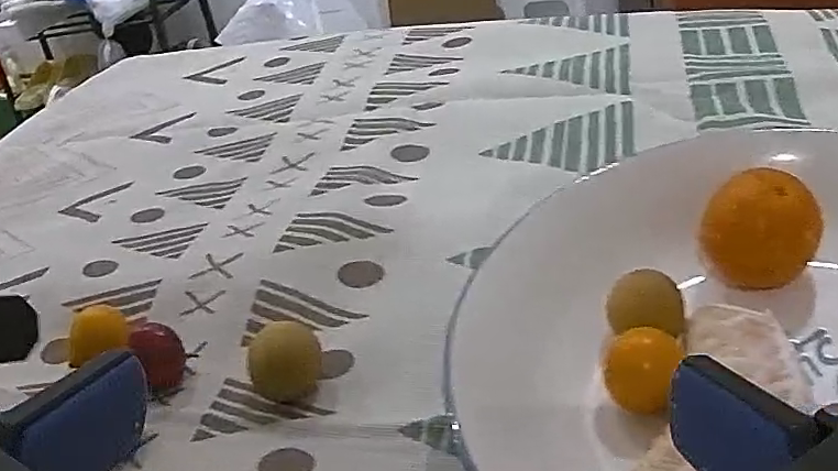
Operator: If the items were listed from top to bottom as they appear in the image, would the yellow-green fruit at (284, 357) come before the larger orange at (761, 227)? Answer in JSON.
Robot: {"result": "no"}
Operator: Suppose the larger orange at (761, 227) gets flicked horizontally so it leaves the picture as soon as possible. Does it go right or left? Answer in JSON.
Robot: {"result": "right"}
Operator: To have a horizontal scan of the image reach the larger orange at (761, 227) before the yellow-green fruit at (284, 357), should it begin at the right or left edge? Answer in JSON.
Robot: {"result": "right"}
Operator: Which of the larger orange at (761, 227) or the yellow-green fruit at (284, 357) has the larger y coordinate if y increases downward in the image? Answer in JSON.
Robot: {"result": "the yellow-green fruit"}
